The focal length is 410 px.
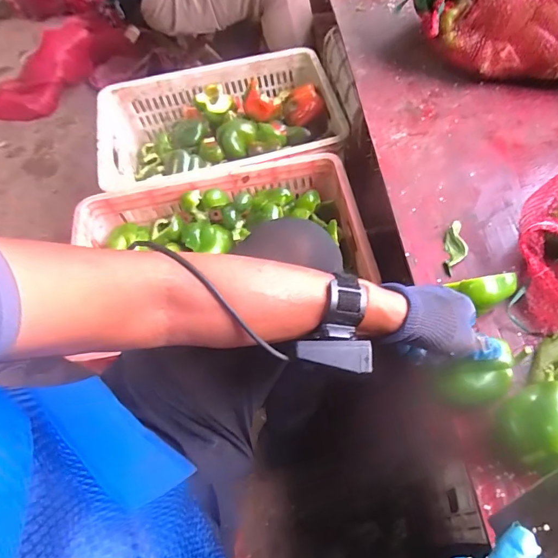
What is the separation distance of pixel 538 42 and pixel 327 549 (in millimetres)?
960

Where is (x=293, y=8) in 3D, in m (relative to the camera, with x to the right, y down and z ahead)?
(0.051, -0.669, 1.115)

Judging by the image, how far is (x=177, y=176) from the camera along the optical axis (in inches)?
33.01

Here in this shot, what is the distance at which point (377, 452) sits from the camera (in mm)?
716

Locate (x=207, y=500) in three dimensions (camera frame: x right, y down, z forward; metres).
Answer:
(-0.073, 0.235, 0.415)

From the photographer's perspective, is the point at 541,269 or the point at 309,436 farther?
the point at 309,436

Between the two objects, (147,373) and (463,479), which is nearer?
(147,373)

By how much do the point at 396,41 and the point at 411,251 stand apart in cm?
55.1

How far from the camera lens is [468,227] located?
593 mm

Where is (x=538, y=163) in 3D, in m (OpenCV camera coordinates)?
(0.447, -0.196, 0.668)

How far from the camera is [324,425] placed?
2.460ft

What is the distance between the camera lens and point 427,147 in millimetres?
703

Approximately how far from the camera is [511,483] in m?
0.383

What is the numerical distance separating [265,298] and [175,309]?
0.071 metres

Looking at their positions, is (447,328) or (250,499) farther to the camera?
(250,499)

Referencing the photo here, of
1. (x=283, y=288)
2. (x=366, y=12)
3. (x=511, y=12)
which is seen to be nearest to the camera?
(x=283, y=288)

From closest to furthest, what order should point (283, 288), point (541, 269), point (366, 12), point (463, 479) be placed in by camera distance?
point (283, 288) → point (541, 269) → point (463, 479) → point (366, 12)

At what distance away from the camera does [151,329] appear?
325 mm

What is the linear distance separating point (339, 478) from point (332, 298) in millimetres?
519

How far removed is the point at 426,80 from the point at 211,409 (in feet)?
2.428

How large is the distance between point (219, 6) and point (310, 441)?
1095 mm

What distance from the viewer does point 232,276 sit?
0.340 metres

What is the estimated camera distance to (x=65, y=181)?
4.376ft
